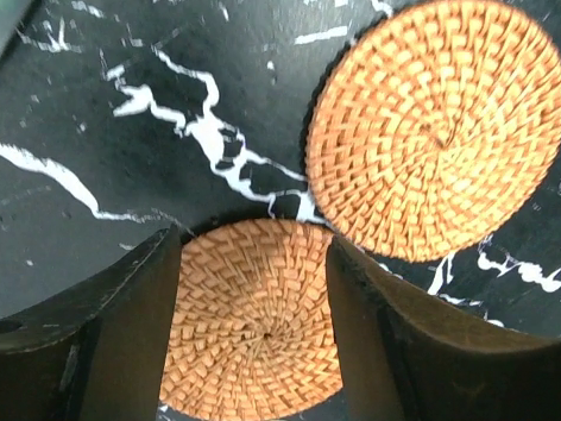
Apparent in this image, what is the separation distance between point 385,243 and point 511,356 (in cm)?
14.2

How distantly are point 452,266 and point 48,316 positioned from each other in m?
0.171

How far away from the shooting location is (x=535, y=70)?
6.32 inches

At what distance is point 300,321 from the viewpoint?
0.639 feet

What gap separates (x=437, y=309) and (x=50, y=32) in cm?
12.5

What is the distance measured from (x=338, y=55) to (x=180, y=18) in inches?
2.03

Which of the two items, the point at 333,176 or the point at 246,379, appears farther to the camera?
the point at 246,379

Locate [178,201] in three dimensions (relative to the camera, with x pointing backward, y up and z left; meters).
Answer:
(-0.164, 0.003, 0.036)

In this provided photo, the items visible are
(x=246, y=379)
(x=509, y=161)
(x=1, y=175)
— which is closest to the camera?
(x=1, y=175)

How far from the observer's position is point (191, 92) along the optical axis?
146 mm

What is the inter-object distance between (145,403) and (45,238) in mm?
80

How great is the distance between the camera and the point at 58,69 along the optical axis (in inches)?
5.27

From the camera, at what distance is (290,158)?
0.165 meters

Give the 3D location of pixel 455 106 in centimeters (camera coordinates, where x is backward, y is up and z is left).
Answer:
(-16.1, 3.6, -6.0)

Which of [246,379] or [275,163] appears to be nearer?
[275,163]

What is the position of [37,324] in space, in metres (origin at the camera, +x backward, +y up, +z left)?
(-0.074, -0.018, 0.040)

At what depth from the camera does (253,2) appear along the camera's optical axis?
137mm

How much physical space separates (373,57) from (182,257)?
95 mm

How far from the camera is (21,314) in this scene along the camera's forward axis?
81 millimetres

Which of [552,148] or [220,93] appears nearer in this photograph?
[220,93]

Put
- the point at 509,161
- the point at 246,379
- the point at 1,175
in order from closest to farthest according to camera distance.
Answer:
the point at 1,175 → the point at 509,161 → the point at 246,379

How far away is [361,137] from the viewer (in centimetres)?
16.0

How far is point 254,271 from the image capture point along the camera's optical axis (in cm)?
17.7
